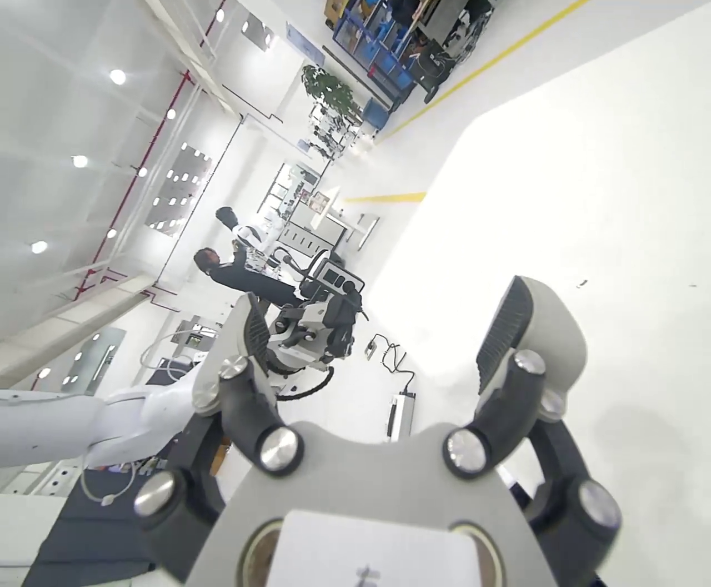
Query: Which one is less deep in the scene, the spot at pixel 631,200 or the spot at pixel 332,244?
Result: spot at pixel 631,200
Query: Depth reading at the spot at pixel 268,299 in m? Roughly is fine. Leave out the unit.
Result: 3.1
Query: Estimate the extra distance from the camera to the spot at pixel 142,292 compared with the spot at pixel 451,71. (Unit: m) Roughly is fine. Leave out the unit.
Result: 2.3
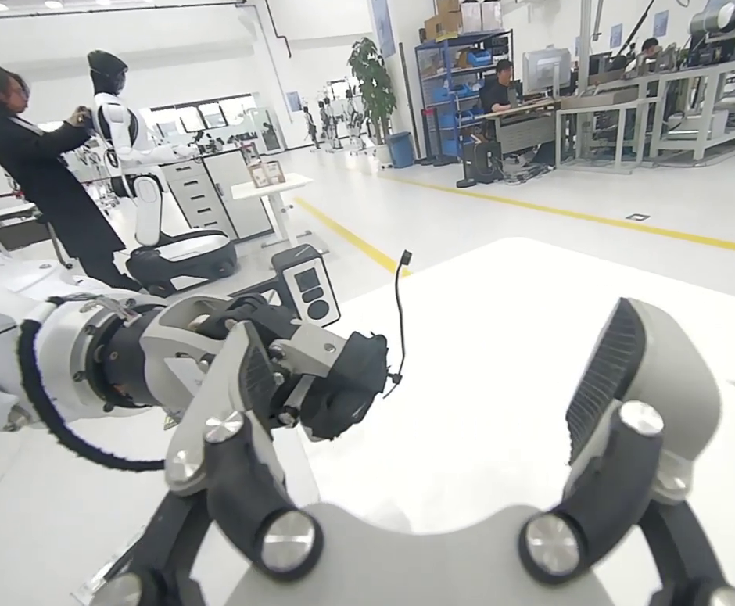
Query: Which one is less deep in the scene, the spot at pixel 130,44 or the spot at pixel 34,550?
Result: spot at pixel 34,550
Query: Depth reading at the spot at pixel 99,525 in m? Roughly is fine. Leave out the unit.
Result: 1.3
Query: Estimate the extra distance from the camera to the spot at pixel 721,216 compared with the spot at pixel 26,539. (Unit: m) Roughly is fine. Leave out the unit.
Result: 0.6
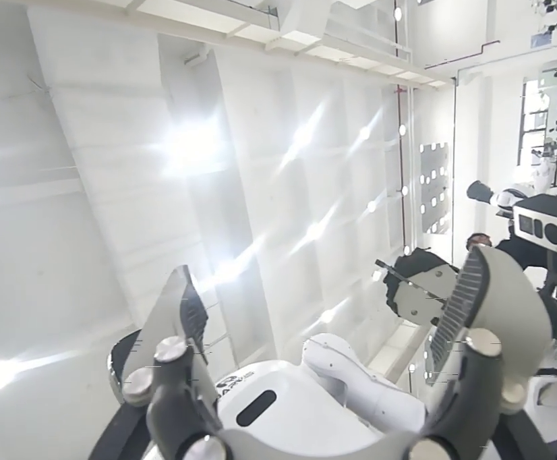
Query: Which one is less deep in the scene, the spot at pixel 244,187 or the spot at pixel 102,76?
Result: spot at pixel 102,76
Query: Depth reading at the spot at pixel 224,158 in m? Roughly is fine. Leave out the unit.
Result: 5.3
